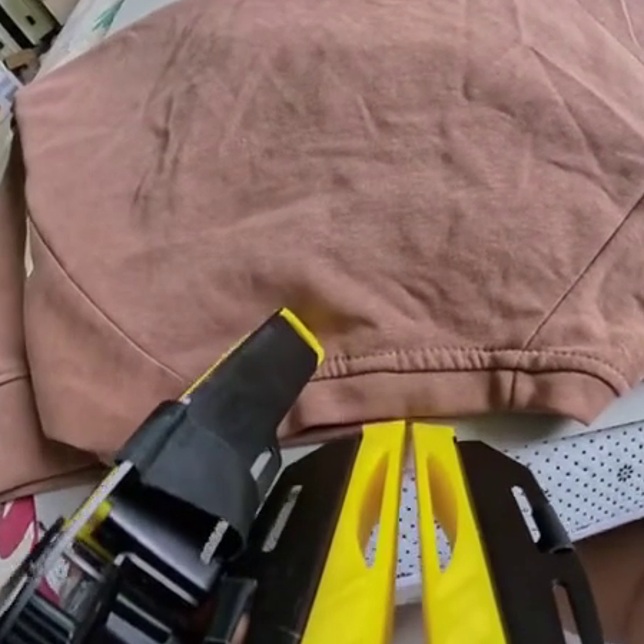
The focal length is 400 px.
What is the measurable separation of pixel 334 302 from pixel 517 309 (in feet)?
0.279

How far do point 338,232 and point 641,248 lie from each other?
15.6 cm

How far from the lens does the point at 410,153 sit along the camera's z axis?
205mm

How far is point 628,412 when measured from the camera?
0.162 metres

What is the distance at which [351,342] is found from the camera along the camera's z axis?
7.25 inches

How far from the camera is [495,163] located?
0.641 feet

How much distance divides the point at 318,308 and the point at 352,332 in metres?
0.020

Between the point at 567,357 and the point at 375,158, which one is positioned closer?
the point at 567,357

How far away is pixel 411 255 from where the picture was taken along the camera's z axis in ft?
0.628

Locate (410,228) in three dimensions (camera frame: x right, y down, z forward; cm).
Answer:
(4.1, -4.6, 19.4)

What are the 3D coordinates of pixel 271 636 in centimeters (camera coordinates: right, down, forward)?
(-1.1, 5.1, 5.5)

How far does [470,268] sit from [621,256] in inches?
3.21

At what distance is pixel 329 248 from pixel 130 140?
167 millimetres

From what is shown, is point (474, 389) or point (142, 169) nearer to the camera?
point (474, 389)

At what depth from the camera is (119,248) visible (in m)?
0.221

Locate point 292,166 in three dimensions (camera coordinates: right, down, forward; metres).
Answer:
(-0.018, -0.083, 0.215)

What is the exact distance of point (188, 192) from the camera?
22.5cm

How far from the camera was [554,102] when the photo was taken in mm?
195

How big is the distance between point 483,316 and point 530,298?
0.97 inches

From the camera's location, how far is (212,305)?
201 millimetres
